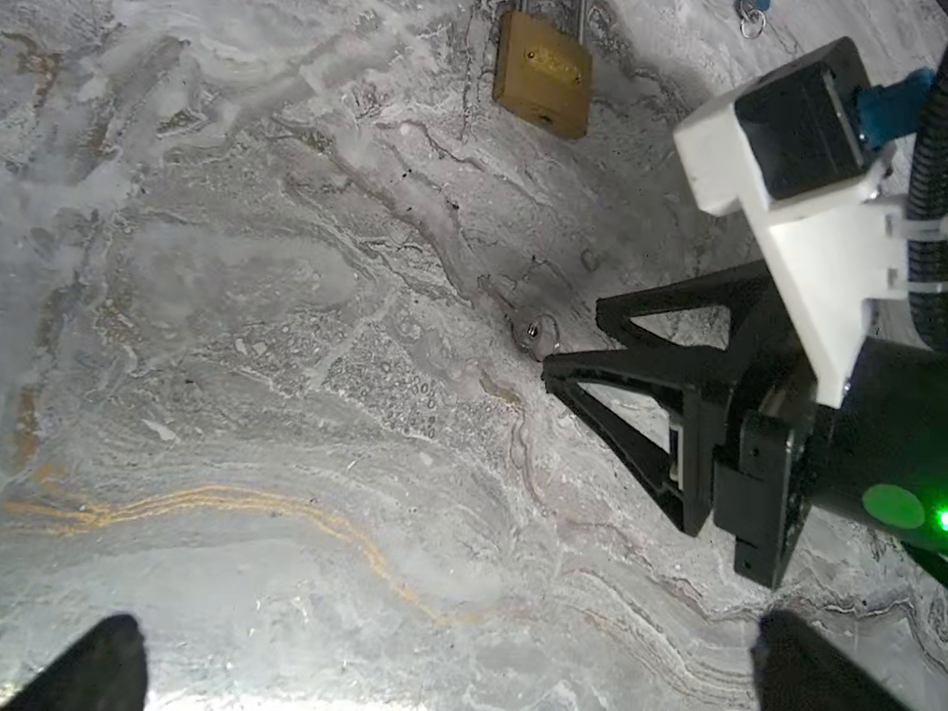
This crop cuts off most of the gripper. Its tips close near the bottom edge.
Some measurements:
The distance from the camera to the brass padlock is 32.0 centimetres.
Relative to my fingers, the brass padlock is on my right.
